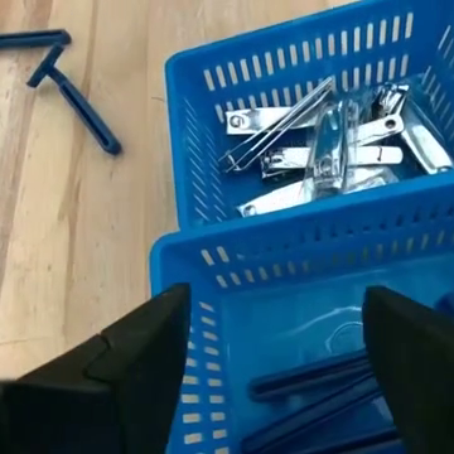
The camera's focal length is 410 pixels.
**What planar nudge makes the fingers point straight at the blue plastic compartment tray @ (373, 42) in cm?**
Right by 6.6 cm, up by 7.3 cm.

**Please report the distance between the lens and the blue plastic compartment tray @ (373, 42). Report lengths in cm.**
Around 22.2 cm.

